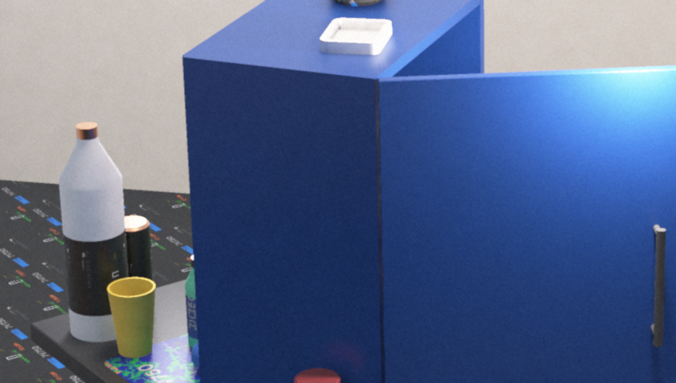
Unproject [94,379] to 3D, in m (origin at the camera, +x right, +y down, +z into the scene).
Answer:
(-0.337, 0.260, 3.144)

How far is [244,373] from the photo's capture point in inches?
112.57

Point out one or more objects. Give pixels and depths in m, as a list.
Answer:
- bottle [92,234]: 3.167 m

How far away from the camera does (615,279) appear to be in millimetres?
2736

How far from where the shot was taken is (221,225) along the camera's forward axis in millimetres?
2794

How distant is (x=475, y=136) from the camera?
2660 millimetres

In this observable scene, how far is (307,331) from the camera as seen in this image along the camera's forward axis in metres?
2.80

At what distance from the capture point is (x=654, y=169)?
268.5cm

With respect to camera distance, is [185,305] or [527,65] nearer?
[185,305]

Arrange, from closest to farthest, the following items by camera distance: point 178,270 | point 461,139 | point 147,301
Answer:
point 461,139 → point 147,301 → point 178,270

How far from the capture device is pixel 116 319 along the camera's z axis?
3157 mm

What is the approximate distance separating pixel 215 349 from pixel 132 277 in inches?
18.04

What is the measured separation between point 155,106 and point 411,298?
10.497ft

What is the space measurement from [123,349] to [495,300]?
662 mm

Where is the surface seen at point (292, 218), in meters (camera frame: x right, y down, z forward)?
(-0.054, 0.032, 2.749)

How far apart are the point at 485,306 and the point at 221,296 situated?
33.5 centimetres

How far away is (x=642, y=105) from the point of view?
265.5 centimetres

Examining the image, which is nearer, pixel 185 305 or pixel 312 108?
pixel 312 108
